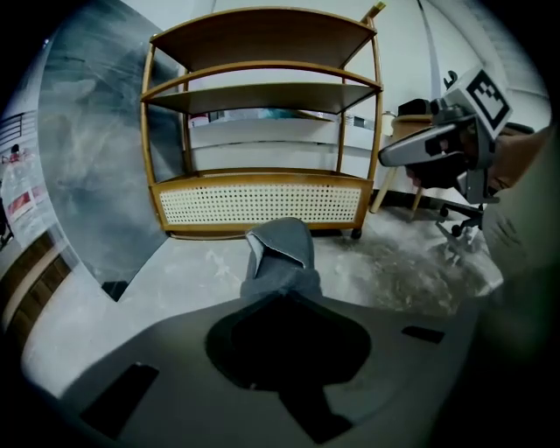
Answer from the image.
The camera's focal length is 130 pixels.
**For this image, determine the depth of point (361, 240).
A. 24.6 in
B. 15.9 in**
B

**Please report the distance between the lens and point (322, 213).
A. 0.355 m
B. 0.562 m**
A

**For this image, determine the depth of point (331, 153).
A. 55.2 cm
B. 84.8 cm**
A

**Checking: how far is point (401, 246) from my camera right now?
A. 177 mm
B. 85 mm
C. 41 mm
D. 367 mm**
D

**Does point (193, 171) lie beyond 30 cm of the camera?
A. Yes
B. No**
A

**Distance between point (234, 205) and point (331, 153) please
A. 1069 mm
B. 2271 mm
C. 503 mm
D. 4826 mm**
C

